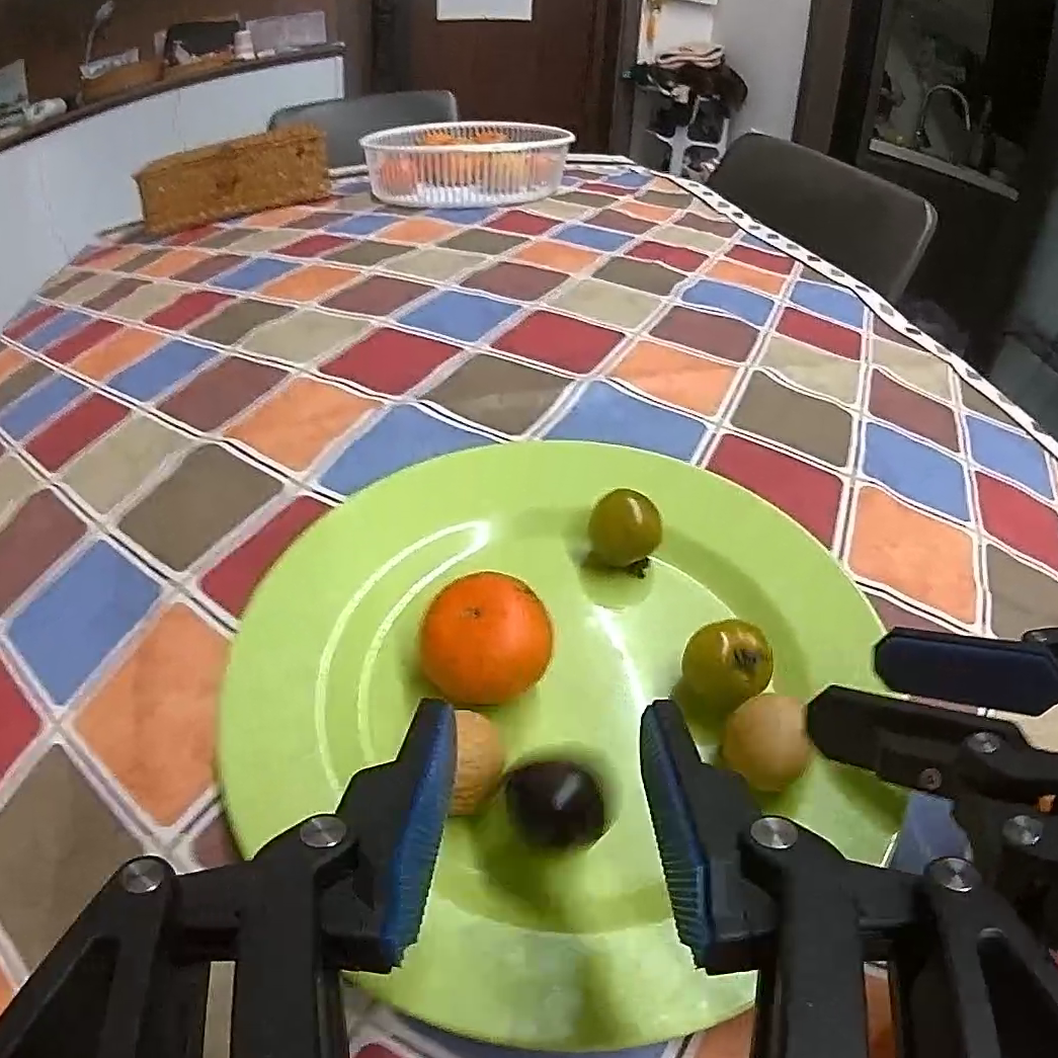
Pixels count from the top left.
[INFO] the dark purple fruit at 557,800 grip opening: 25 mm
[INFO] the small tan fruit at 479,749 camera distance: 162 mm
